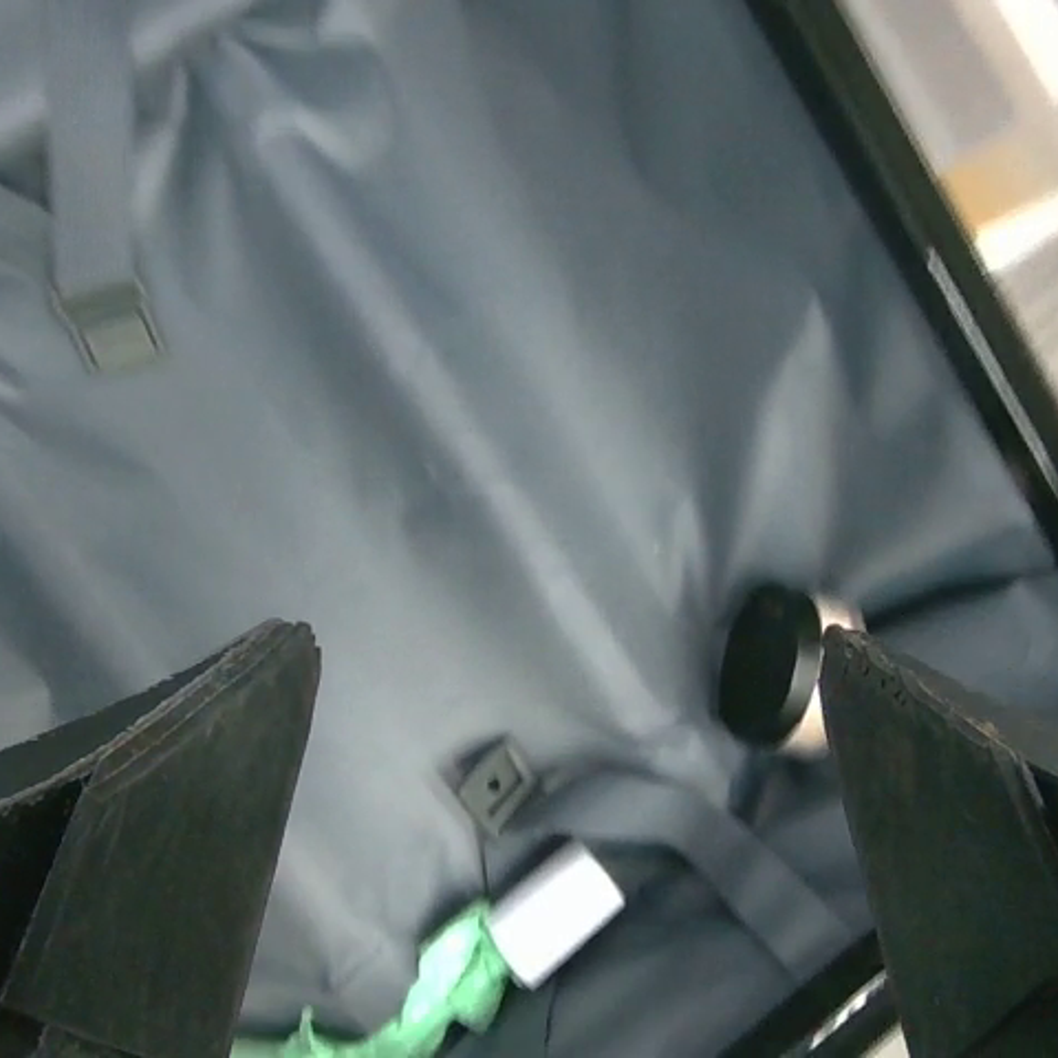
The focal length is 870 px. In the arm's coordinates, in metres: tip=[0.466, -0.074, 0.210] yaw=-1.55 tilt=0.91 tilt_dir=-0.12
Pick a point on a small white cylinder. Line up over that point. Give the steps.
Small white cylinder: pixel (567, 898)
Where the gripper would land: (487, 590)
Offset right in the picture ≈ 0.029 m
Offset up in the picture ≈ -0.114 m
Picture right, in the arm's axes = (cos(yaw), sin(yaw)) = (cos(-1.55), sin(-1.55)) = (0.021, -1.000)
Picture up, in the arm's axes = (-sin(yaw), cos(yaw)) = (1.000, 0.021)
Move = offset right * picture right + offset up * picture up = 0.029 * (0.021, -1.000) + (-0.114) * (1.000, 0.021) = (-0.113, -0.031) m
Goal = tip + move = (0.466, -0.074) + (-0.113, -0.031) = (0.353, -0.105) m
Length of the move = sqrt((-0.113)^2 + (-0.031)^2) = 0.117 m
Lined up to begin with (within 0.02 m)? 0.117 >= 0.02, so no
